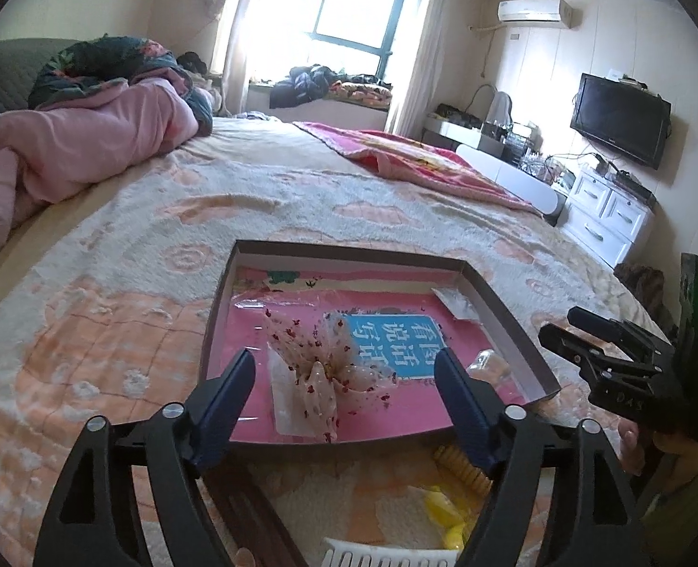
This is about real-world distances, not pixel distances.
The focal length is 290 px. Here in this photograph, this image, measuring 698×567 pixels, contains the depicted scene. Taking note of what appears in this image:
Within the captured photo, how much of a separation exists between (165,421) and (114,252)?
0.344 metres

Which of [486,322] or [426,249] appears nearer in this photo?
[486,322]

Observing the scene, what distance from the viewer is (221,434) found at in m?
0.074

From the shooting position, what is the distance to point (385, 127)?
8.573ft

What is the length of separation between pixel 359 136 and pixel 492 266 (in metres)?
1.093

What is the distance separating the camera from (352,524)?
133 millimetres

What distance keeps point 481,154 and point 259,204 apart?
216.4cm

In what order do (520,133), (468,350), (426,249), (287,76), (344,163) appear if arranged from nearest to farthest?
(468,350) < (426,249) < (344,163) < (520,133) < (287,76)

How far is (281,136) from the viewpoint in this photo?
104.4cm

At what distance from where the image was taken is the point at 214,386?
8.3 cm

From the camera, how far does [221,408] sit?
78 millimetres

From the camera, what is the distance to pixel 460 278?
1.249ft

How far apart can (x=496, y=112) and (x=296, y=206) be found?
2794mm

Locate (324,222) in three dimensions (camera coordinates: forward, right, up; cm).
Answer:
(46.5, -4.0, 9.9)

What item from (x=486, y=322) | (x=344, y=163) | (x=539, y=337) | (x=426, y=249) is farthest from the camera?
(x=344, y=163)

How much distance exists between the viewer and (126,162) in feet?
1.576

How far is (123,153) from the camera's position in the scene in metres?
0.455

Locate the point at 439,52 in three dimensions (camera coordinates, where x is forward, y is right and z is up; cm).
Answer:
(213.5, 92.6, 231.5)

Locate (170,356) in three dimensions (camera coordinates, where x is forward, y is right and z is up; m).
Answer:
(0.207, -0.150, -0.062)

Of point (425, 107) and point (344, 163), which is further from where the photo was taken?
point (425, 107)

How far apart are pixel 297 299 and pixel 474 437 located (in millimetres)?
245

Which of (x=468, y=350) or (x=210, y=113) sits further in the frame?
(x=210, y=113)

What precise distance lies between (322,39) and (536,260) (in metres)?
3.283
